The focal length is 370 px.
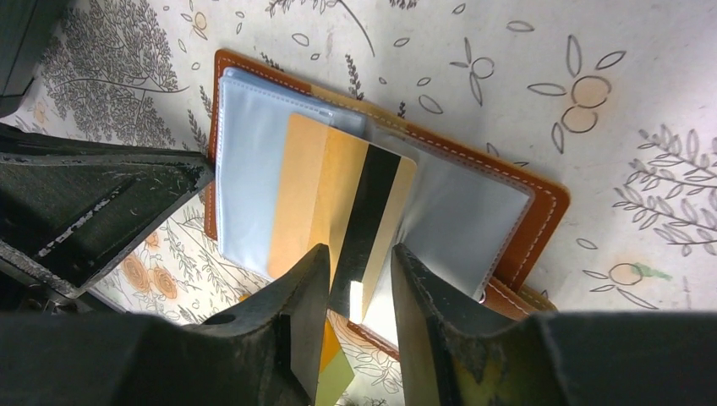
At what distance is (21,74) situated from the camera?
24.3 cm

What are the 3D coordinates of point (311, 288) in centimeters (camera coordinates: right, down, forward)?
(-1.4, 2.2, 10.1)

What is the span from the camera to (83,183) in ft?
0.521

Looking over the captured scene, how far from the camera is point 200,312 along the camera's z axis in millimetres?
263

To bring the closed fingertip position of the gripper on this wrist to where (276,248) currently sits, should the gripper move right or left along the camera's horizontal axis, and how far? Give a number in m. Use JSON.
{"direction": "left", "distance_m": 0.041}

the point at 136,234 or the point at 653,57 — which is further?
the point at 136,234

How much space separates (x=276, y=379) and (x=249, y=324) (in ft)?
0.040

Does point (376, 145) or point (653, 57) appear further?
point (376, 145)

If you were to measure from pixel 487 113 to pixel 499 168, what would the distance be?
19 millimetres

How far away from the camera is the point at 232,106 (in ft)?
0.522

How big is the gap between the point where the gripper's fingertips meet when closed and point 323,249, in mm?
20

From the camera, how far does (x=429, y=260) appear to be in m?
0.141

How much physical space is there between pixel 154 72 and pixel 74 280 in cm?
11.3

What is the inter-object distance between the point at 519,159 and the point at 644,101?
0.117 ft

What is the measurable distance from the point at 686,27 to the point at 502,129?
0.049 m

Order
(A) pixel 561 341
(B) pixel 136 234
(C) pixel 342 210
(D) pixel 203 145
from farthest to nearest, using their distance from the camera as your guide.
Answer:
(D) pixel 203 145 > (B) pixel 136 234 > (C) pixel 342 210 > (A) pixel 561 341

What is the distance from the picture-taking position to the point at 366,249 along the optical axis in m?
0.151

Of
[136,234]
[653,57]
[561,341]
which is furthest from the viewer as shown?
[136,234]

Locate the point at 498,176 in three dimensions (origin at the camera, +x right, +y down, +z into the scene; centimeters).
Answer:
(4.6, -1.0, 12.3)

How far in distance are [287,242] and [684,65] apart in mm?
151

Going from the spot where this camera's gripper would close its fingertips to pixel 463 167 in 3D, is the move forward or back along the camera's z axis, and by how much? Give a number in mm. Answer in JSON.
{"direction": "back", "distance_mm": 25}

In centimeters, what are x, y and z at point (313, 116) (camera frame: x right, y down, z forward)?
(-1.9, -3.5, 14.3)

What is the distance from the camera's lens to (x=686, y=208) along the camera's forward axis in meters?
0.102

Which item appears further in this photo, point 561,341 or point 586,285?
point 586,285

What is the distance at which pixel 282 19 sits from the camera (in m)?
0.146

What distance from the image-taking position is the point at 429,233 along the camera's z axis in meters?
0.137

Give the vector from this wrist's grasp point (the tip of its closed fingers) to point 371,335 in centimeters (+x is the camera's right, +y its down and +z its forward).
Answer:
(0.5, 4.4, 2.8)
